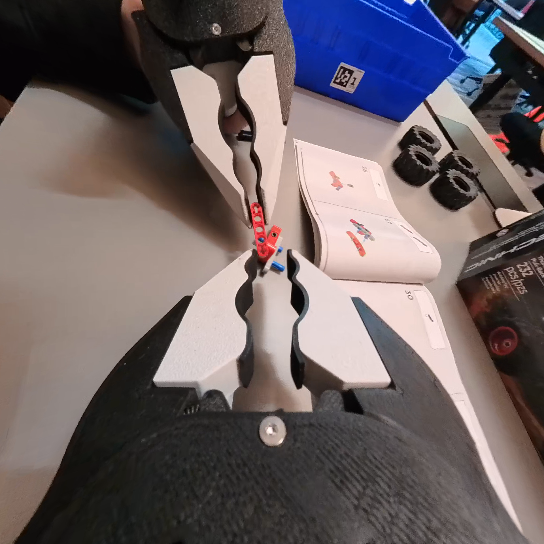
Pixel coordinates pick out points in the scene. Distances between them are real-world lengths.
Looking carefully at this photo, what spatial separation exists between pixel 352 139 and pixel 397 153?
82mm

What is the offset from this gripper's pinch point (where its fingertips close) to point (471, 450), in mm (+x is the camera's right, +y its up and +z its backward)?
(44, -54, 102)

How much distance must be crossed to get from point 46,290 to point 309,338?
159mm

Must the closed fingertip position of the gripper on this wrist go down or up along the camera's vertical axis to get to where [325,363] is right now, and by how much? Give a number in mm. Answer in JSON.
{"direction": "down", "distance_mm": 42}

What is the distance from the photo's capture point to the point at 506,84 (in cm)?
179.0

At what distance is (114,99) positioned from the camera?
22.1 centimetres

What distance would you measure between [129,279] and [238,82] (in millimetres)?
145

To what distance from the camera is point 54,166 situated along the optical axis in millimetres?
171

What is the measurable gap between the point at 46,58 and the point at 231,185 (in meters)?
0.218

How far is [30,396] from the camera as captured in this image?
11.5 cm

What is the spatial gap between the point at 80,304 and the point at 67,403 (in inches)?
2.11

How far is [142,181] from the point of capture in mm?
190

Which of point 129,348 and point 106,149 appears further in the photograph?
point 106,149

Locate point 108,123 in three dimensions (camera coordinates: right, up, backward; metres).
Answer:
(-0.146, 0.133, -0.205)

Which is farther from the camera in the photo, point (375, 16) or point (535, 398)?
point (375, 16)

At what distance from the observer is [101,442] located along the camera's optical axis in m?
0.051

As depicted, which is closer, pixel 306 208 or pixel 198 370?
pixel 198 370

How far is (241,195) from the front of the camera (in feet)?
0.504

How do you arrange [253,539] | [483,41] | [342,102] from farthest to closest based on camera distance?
[483,41], [342,102], [253,539]

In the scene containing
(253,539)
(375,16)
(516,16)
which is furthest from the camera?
(516,16)

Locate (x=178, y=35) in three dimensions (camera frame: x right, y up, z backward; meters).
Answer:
(-0.053, 0.134, -0.130)

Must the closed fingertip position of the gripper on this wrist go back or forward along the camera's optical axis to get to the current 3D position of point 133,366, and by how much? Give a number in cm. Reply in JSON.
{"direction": "back", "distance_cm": 8.6}

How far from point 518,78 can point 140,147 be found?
7.673 feet

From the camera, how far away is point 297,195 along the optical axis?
0.240 metres

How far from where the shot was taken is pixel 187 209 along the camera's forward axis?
19.1cm

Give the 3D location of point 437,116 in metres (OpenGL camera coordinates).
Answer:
(0.341, 0.321, -0.470)

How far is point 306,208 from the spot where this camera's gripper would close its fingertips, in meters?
0.104
